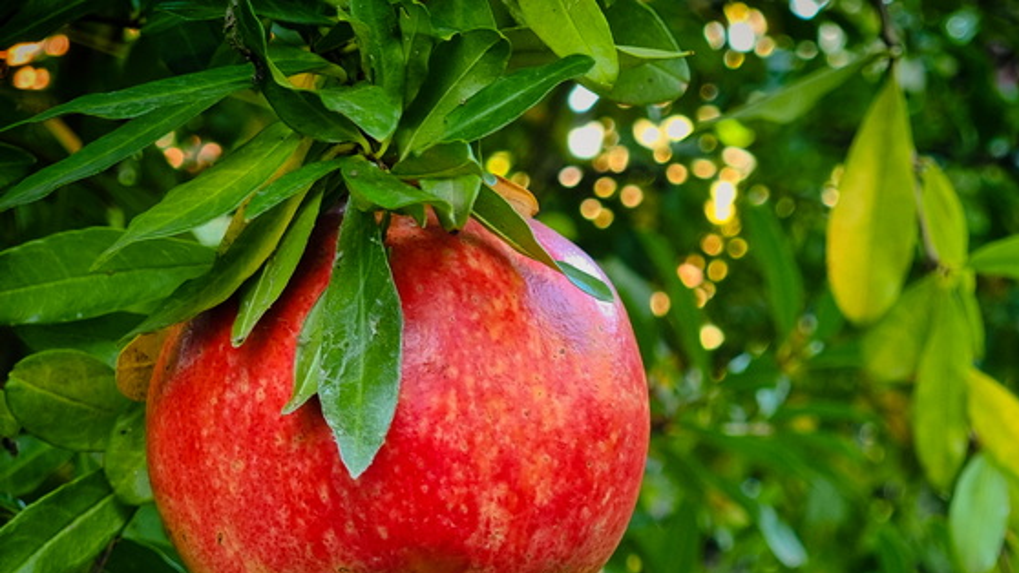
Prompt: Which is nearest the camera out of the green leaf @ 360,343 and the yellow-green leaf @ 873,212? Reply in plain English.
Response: The green leaf is nearer the lens.

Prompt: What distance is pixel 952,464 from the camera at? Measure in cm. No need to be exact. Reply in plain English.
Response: It's 50 cm away.

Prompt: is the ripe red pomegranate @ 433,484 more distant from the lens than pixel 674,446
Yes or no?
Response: No

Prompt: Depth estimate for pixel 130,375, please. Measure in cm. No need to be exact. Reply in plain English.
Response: Somewhere near 35 cm.

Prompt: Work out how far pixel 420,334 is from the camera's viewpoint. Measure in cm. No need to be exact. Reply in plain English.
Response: I'd say 31 cm.

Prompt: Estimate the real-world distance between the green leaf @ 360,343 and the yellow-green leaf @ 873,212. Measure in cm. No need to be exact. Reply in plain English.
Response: roughly 21 cm

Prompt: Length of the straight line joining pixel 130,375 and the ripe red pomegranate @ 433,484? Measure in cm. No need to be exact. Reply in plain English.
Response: The distance is about 8 cm.

